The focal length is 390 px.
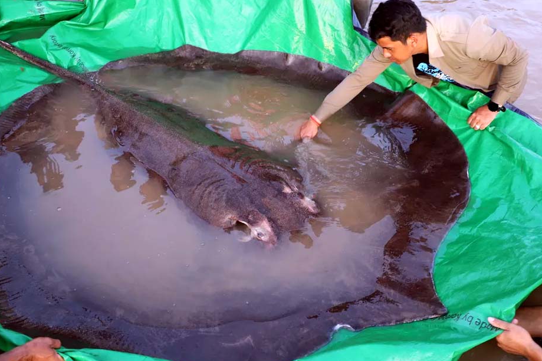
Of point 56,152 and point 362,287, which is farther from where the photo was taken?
point 56,152

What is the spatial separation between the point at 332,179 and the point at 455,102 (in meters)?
1.58

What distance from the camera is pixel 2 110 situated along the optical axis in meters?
4.22

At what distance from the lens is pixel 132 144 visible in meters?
4.05

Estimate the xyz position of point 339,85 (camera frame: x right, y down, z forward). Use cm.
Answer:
(72, -100, 408)

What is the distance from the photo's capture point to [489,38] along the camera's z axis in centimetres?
351

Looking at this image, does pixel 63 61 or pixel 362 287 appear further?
pixel 63 61

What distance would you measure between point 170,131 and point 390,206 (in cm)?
224

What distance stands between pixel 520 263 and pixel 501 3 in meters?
6.63

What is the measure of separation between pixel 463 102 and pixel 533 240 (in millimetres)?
1683

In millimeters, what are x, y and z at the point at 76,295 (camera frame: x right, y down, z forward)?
(-1503, 890, 2997)

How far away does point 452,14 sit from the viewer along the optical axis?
3695mm

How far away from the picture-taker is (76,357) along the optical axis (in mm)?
2305

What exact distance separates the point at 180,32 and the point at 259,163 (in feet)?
8.20

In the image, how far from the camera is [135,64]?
4949 mm

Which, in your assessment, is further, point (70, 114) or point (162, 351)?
point (70, 114)

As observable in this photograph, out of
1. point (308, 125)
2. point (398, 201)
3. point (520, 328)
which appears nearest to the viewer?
point (520, 328)

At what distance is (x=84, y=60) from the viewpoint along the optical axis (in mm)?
4870

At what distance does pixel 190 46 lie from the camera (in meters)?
5.06

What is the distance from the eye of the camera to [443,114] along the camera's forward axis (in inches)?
162

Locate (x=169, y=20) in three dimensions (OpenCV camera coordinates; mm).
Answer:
(-1325, -2090, 5052)

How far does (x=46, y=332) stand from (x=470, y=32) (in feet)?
14.0

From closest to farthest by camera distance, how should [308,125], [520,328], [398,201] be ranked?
[520,328]
[398,201]
[308,125]
